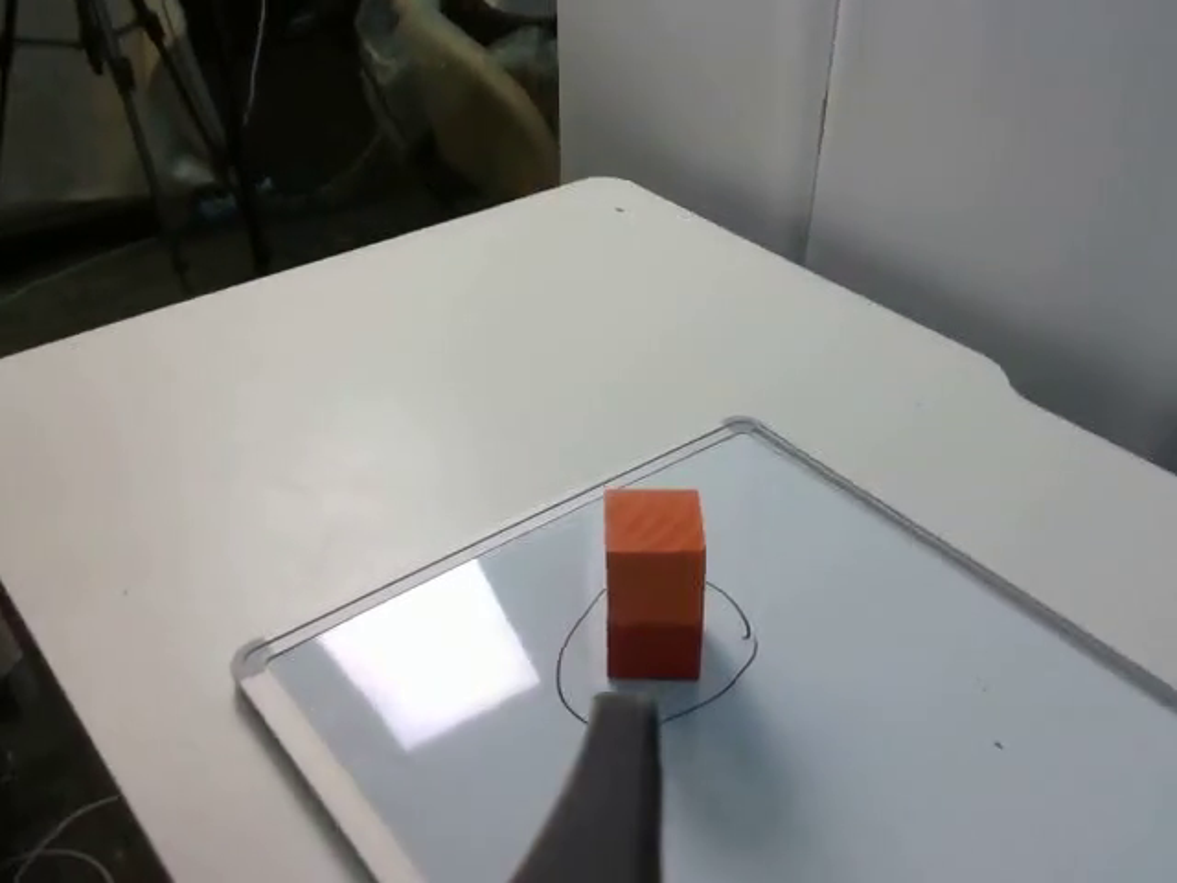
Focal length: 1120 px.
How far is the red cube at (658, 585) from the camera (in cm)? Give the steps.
Actual size ~ 4.9 cm
Endpoints: (605, 585), (705, 585)
Size in the image = 705 - 605 = 100 px
Depth = focal length * actual size / size in the image = 1120 * 4.9 / 100 = 54.9 cm
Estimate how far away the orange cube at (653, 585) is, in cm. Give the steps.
Actual size ~ 4.9 cm
Endpoints: (605, 585), (705, 585)
Size in the image = 705 - 605 = 100 px
Depth = focal length * actual size / size in the image = 1120 * 4.9 / 100 = 54.9 cm
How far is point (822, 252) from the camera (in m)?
1.068
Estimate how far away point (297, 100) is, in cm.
279.2
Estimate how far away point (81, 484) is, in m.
0.738
